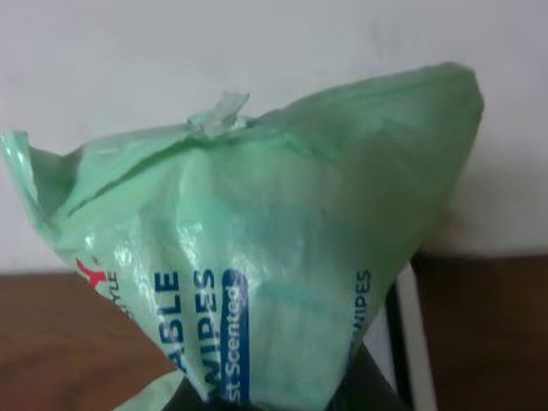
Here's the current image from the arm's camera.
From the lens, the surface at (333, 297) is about 2.4 in away.
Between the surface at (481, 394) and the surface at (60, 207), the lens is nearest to the surface at (60, 207).
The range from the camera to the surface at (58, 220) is 2.8 in.
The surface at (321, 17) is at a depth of 6.9 in.
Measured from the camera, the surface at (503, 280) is 9.7 in away.
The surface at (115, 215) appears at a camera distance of 2.5 in.
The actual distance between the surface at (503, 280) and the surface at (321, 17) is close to 7.5 in.
